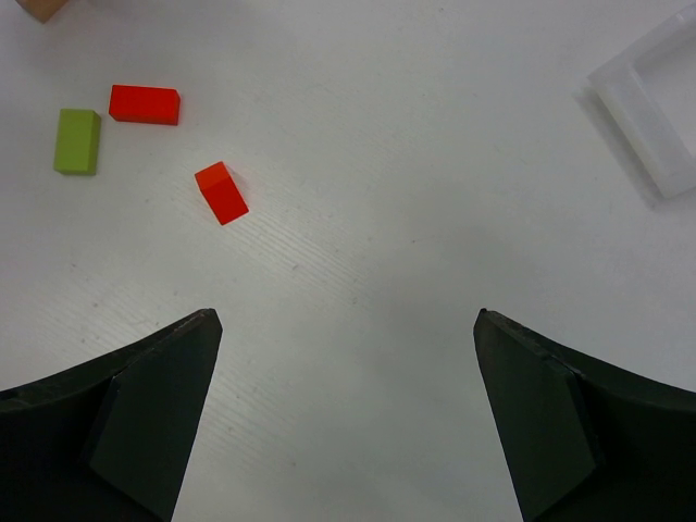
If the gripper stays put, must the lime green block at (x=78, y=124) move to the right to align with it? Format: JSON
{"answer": true}
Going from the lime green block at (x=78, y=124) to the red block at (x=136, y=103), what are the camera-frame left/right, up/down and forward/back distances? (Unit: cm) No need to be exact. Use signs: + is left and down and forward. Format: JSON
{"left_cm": -4, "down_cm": -2, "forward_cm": 0}
